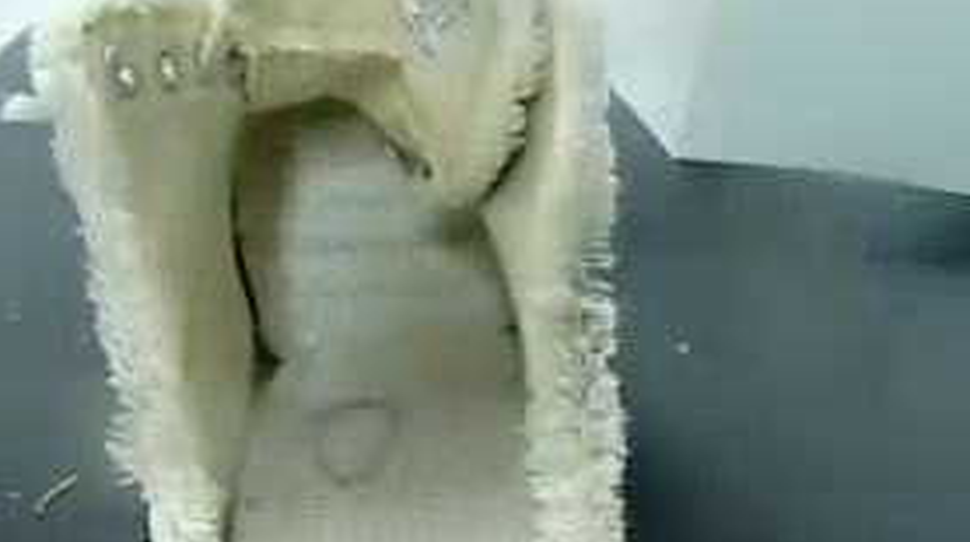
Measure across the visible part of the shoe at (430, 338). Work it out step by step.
Physical size: about 7.4 cm
Endpoints: (119, 400), (610, 303)
Size in the image = sqrt((610 - 119)^2 + (400 - 303)^2) = 500 px
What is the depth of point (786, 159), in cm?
31.5
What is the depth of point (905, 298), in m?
0.235
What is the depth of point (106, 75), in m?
0.118
